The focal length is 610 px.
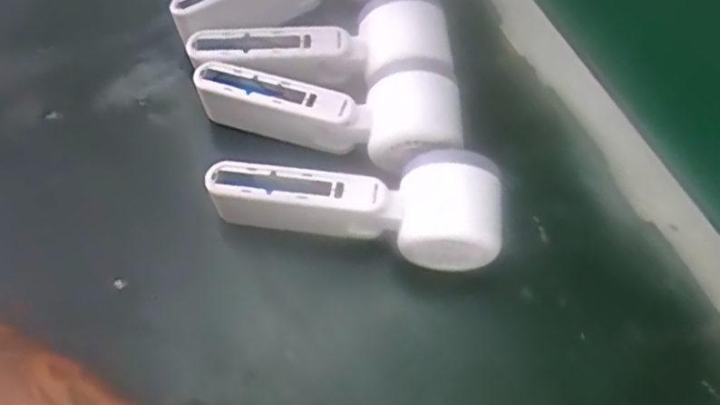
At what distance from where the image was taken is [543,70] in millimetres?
435

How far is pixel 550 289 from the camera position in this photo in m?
0.36

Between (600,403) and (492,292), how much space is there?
0.280 feet

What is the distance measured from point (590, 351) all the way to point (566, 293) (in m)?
0.04

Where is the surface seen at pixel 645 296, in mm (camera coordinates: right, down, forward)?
(164, 54, 354)

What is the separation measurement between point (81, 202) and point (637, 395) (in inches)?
13.60

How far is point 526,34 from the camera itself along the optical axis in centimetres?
44.7

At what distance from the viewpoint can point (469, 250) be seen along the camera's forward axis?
1.129ft

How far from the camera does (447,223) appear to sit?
1.090 ft

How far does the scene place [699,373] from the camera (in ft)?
1.14

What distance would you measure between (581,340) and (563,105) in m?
0.16

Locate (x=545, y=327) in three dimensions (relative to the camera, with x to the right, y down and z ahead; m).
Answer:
(0.109, 0.073, 0.360)

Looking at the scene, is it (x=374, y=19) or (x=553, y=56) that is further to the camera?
(x=553, y=56)

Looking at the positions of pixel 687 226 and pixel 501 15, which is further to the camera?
pixel 501 15

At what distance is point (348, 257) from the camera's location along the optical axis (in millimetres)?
374

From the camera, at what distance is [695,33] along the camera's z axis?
77.7cm

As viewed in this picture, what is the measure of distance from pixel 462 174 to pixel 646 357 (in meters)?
0.15

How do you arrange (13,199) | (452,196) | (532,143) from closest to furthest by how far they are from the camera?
(452,196) → (13,199) → (532,143)

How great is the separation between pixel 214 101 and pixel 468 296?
19.6 cm

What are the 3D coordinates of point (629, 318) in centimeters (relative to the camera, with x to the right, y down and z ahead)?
(15.6, 6.7, 35.4)

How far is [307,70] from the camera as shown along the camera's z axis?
396 mm

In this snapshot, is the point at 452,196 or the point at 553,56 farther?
the point at 553,56

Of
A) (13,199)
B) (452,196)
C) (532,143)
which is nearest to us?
(452,196)
